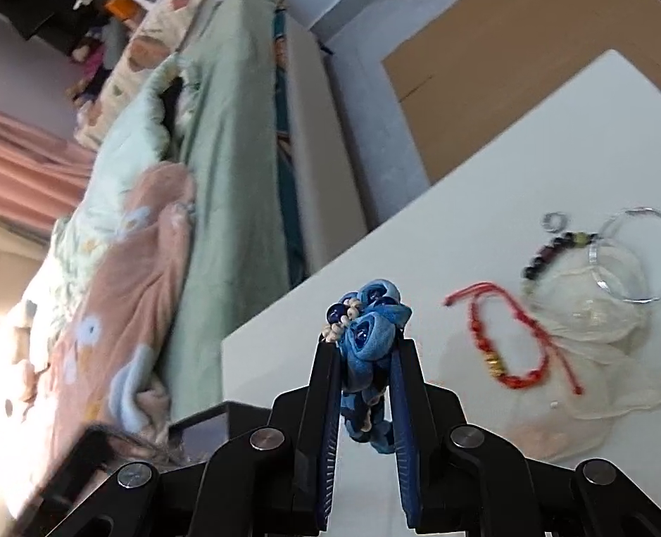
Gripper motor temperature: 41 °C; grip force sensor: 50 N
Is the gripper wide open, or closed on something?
Closed on a blue fabric item
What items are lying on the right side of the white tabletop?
There is a red cord bracelet, a dark beaded bracelet, a silver bangle, a small ring-like item and some sheer, pale fabric.
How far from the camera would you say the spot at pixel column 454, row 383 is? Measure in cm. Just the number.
23.5
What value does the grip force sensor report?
50 N
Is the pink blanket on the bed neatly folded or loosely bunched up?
The pink blanket is loosely bunched up.
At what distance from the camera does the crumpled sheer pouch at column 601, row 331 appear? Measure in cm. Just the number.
17.8
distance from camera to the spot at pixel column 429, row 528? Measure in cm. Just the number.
6.4
